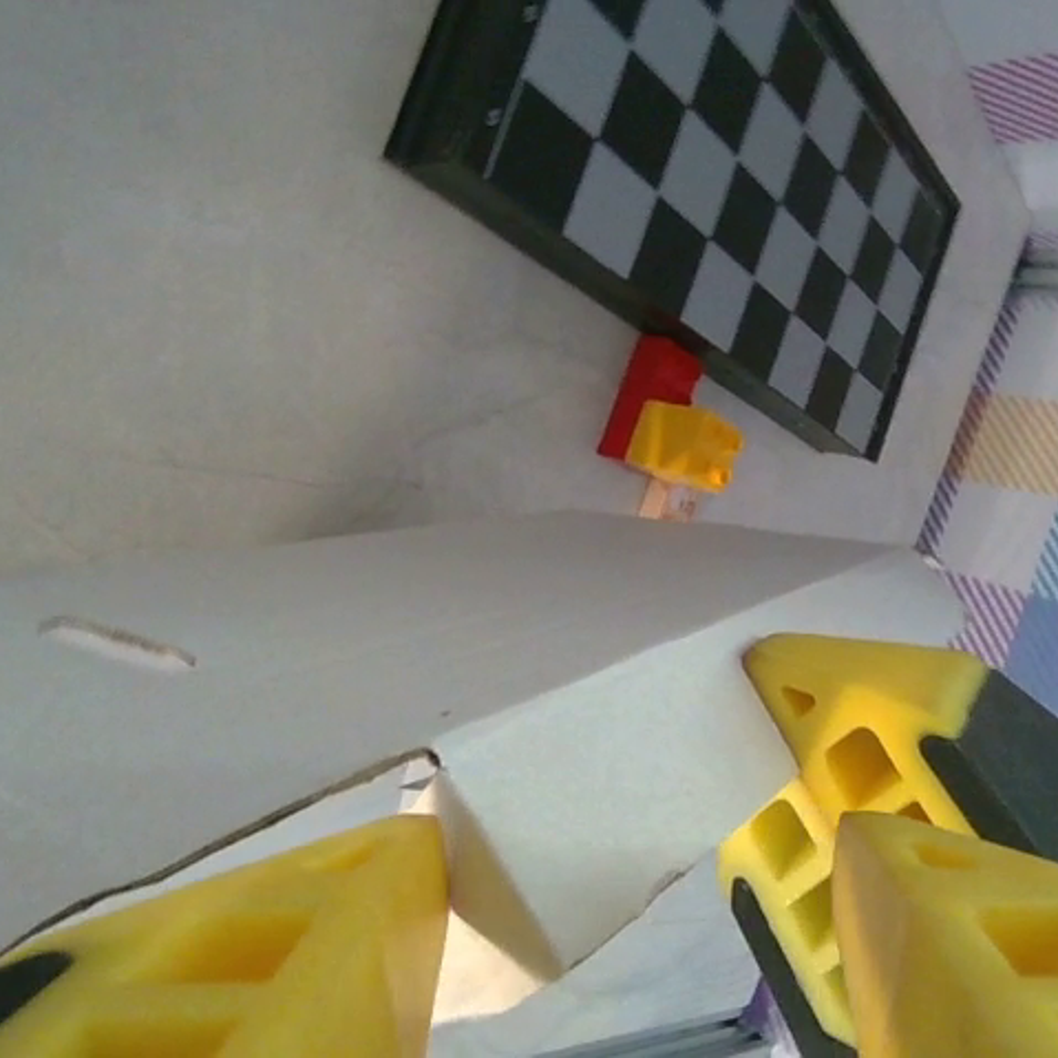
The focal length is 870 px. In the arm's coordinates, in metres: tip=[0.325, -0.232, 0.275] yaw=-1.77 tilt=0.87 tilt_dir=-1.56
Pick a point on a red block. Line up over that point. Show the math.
Red block: at (646, 392)
Where the gripper would land: (533, 801)
Error right in the image ≈ 0.265 m
Error up in the image ≈ 0.005 m
Image right, in the arm's axes = (cos(yaw), sin(yaw)) = (cos(-1.77), sin(-1.77)) = (-0.198, -0.980)
Image up, in the arm's axes = (-sin(yaw), cos(yaw)) = (0.980, -0.198)
Move = error right × image right + error up × image up = 0.265 × (-0.198, -0.980) + 0.005 × (0.980, -0.198) = (-0.048, -0.261) m
Goal = tip + move = (0.325, -0.232) + (-0.048, -0.261) = (0.277, -0.493) m
Distance to move = √((-0.048)² + (-0.261)²) = 0.265 m
Lined up already (within 0.02 m)? 0.265 ≥ 0.02, so no
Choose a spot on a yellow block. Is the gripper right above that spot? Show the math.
Yellow block: at (685, 447)
Where the gripper would land: (533, 801)
Error right in the image ≈ 0.252 m
Error up in the image ≈ -0.016 m (measured in the arm's xy plane; from this camera angle, the point appears above the landing spot)
Image right, in the arm's axes = (cos(yaw), sin(yaw)) = (cos(-1.77), sin(-1.77)) = (-0.198, -0.980)
Image up, in the arm's axes = (-sin(yaw), cos(yaw)) = (0.980, -0.198)
Move = error right × image right + error up × image up = 0.252 × (-0.198, -0.980) + (-0.016) × (0.980, -0.198) = (-0.066, -0.244) m
Goal = tip + move = (0.325, -0.232) + (-0.066, -0.244) = (0.259, -0.476) m
Distance to move = √((-0.066)² + (-0.244)²) = 0.253 m
Lined up (within 0.02 m)? 0.253 ≥ 0.02, so no
